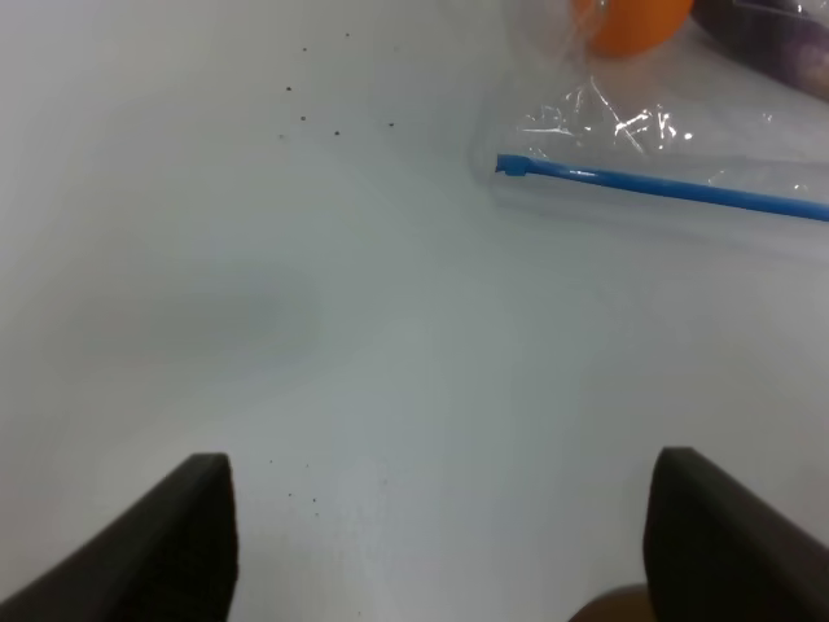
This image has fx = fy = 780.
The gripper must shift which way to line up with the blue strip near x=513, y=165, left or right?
right
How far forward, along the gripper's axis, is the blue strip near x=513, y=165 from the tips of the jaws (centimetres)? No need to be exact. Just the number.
37
